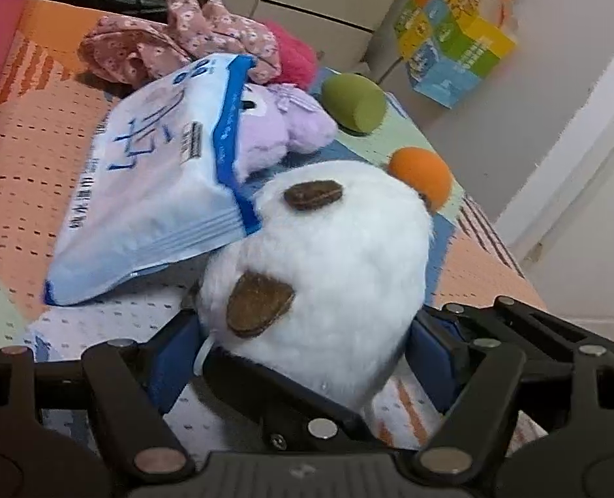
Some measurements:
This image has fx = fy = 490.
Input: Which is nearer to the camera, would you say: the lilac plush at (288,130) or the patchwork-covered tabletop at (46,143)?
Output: patchwork-covered tabletop
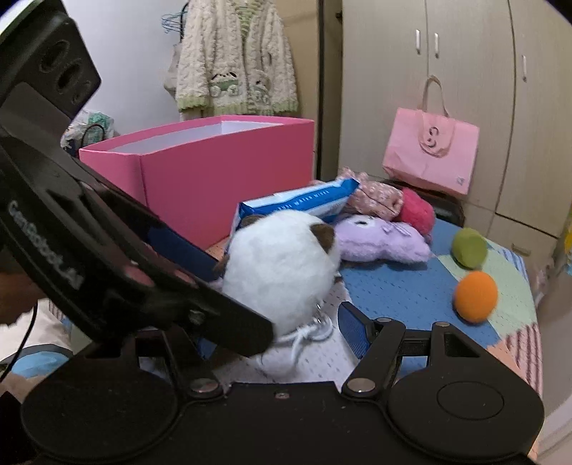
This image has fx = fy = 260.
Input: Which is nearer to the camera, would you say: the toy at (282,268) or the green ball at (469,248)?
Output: toy
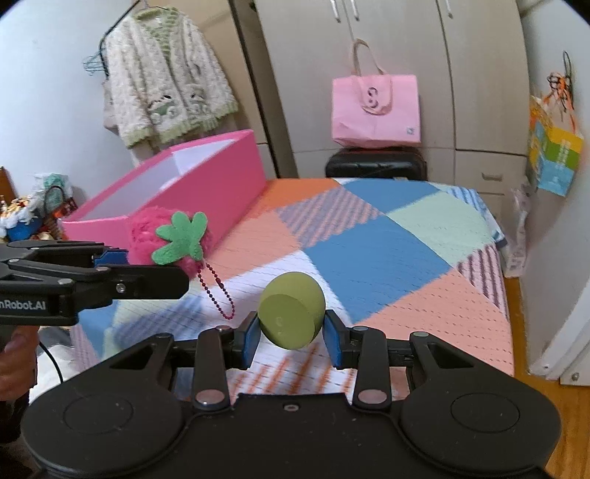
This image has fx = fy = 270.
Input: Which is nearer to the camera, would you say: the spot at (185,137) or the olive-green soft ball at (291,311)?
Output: olive-green soft ball at (291,311)
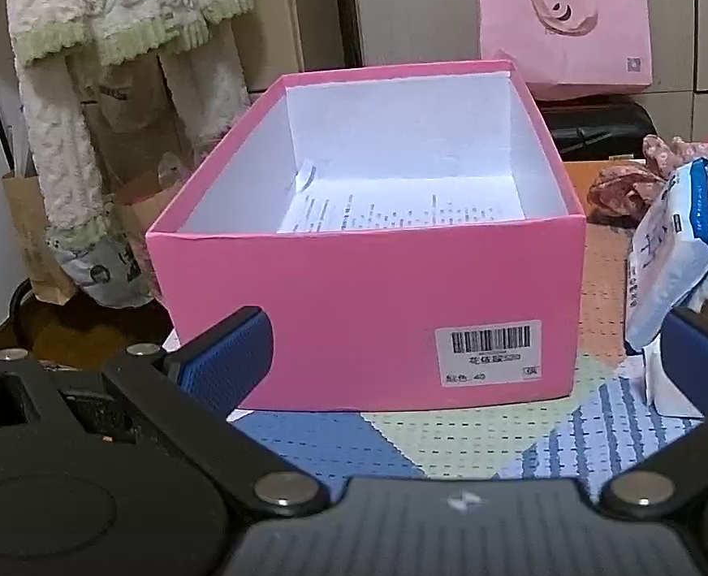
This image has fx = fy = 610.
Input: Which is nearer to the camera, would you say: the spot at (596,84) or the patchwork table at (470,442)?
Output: patchwork table at (470,442)
